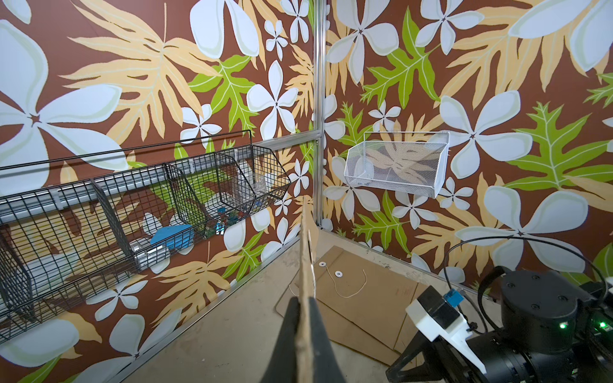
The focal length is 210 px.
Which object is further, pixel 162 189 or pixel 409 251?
pixel 409 251

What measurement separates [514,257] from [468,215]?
0.15 m

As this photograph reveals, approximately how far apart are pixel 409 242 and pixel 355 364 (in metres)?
0.46

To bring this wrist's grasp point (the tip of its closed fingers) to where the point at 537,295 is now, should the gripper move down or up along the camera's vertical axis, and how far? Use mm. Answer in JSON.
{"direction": "down", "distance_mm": 58}

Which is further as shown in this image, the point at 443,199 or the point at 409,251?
the point at 409,251

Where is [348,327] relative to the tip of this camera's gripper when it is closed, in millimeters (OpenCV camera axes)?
(111, 277, 444)

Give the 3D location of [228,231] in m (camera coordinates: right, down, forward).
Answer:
(-0.228, 0.122, 0.642)

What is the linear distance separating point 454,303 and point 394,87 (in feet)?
1.98

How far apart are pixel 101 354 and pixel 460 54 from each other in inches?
41.38

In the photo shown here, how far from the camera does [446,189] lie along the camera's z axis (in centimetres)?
66.0

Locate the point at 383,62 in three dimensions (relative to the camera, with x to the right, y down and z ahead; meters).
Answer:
(0.246, -0.366, 0.668)

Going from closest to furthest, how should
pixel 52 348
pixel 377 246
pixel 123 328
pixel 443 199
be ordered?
1. pixel 52 348
2. pixel 123 328
3. pixel 443 199
4. pixel 377 246

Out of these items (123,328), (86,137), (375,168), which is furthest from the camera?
(375,168)

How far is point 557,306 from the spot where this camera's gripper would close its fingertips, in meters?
0.29

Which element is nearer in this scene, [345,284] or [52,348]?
[52,348]

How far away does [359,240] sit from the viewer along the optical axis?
934mm

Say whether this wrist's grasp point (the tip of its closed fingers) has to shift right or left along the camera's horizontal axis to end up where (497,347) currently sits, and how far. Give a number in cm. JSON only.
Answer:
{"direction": "right", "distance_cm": 23.6}

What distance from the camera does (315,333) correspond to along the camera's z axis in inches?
2.83

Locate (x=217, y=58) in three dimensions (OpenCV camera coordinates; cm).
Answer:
(-20.4, -28.7, 50.5)

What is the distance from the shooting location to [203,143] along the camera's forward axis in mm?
520

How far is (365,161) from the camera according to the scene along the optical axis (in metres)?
0.79

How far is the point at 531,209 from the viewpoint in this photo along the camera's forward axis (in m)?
0.55

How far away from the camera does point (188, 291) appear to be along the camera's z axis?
577mm

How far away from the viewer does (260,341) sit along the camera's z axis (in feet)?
1.69

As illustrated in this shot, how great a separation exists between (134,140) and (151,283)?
30.7cm

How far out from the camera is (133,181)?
1.308 feet

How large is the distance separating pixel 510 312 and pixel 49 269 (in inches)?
26.28
